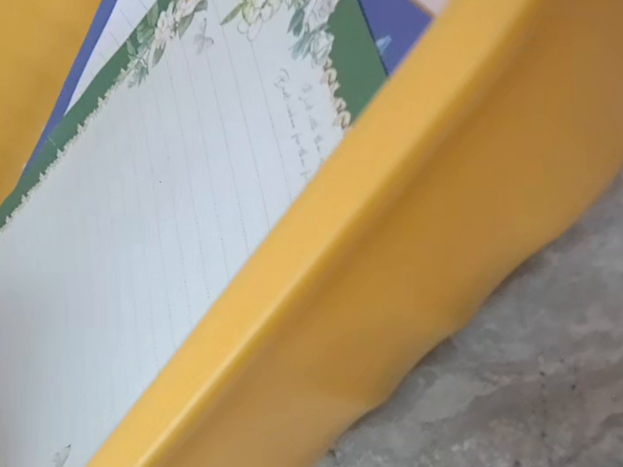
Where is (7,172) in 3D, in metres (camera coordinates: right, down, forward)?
(-0.152, -0.027, 0.297)

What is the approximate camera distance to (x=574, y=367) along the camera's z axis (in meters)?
0.109

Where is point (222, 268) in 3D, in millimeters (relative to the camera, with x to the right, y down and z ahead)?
(-25, 10, 162)

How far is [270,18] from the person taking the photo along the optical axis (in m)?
0.180

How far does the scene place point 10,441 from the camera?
22.7cm

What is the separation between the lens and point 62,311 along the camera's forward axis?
0.728ft

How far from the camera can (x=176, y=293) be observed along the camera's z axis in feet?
0.571

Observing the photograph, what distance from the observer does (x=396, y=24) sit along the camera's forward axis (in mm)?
143

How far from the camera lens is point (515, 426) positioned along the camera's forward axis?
0.112 meters

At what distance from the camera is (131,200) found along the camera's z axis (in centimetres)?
20.7

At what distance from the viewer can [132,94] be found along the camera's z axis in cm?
22.7

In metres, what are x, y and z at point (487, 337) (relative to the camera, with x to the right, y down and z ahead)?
(0.036, 0.021, 0.122)

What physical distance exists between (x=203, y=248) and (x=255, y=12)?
0.067m
